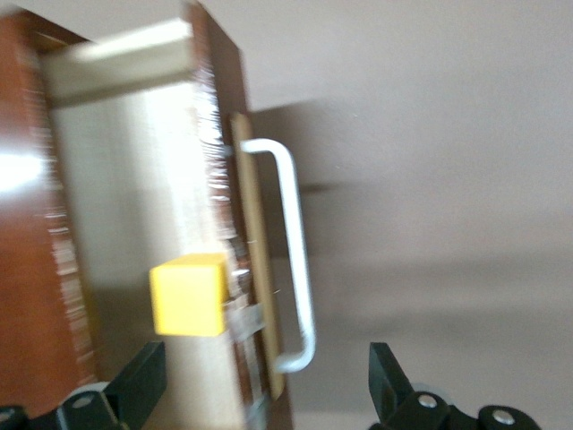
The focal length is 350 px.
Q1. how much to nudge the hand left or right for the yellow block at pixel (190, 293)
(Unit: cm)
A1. 5.8 cm to the left

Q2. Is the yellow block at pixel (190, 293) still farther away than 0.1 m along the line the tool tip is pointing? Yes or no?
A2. no

